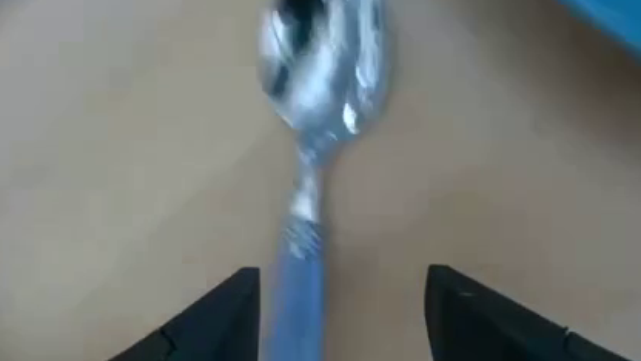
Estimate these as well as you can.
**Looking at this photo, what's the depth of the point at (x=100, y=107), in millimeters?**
162 mm

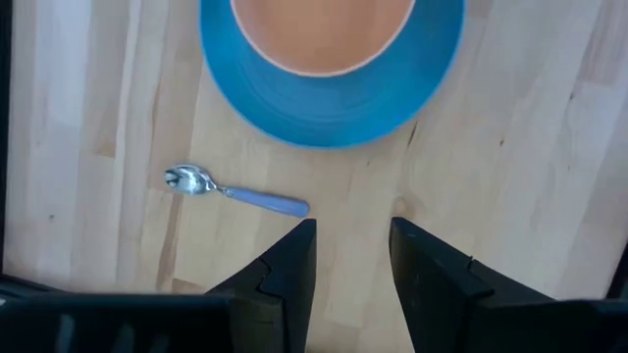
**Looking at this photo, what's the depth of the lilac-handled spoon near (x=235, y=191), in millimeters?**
363 mm

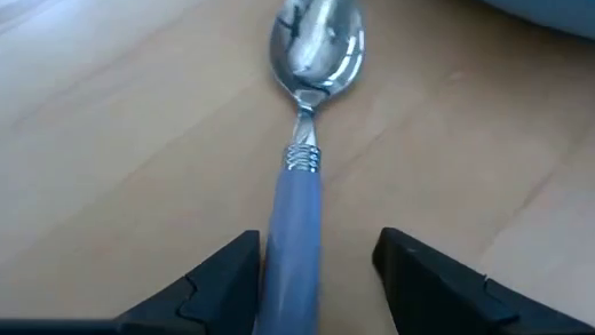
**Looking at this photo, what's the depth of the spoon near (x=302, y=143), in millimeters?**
123 mm

